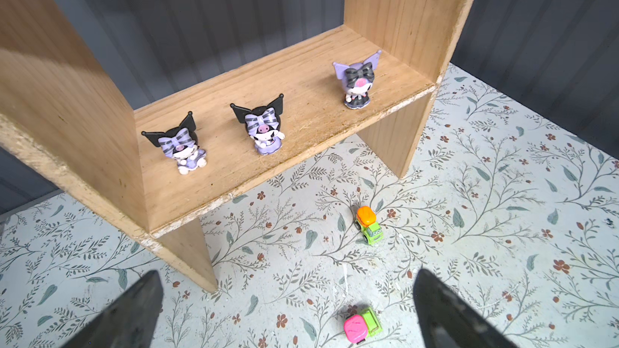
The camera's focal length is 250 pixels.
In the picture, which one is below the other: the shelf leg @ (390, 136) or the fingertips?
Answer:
the fingertips
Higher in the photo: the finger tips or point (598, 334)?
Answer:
the finger tips
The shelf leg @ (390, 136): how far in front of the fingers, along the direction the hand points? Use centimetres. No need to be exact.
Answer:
35
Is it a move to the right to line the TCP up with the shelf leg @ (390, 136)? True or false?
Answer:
true
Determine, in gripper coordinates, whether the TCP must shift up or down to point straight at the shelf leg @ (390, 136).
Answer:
down
